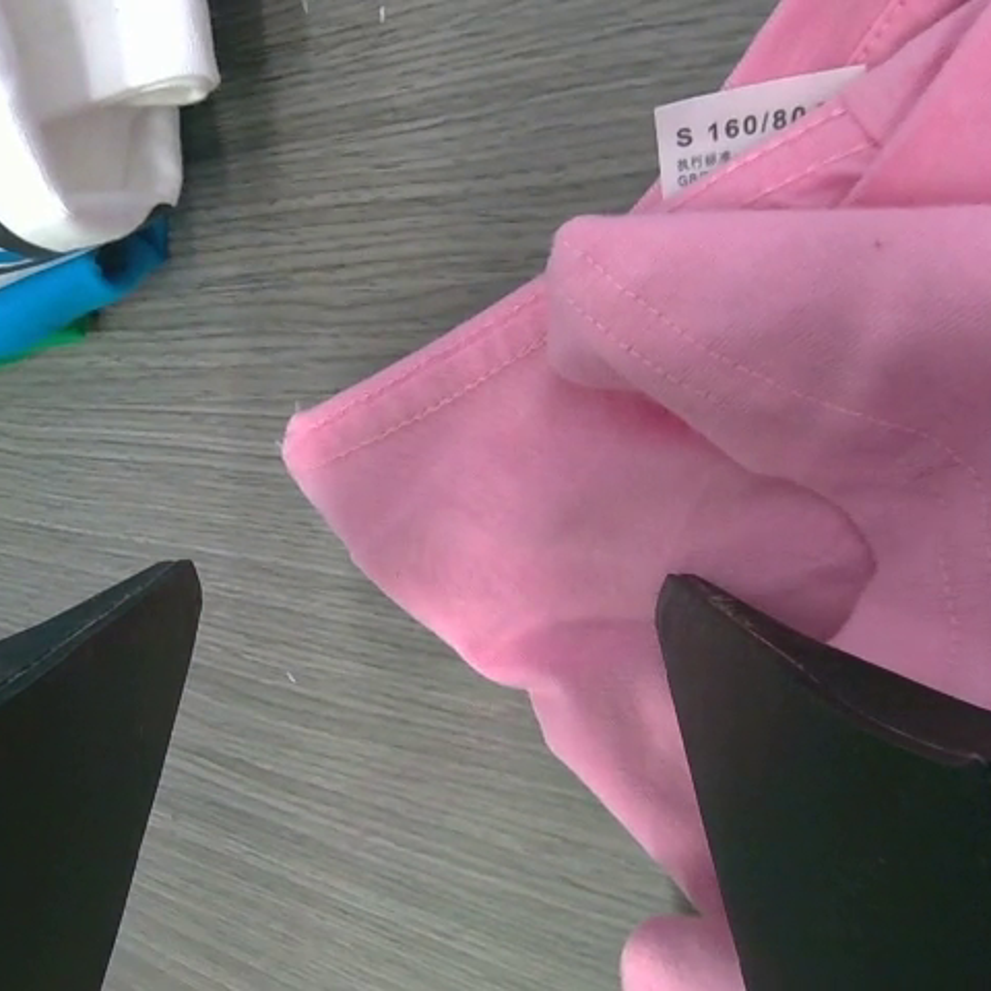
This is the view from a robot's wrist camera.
### are my fingertips right of the white label at (705, 133)? Answer yes or no.
no

### To place the white label at (705, 133) at the pink cloth at (855, 453), which direction across the image would it travel, left or right?
right

### Taking the white label at (705, 133) as the starting point, is the pink cloth at (855, 453) up or down in the frame?
down

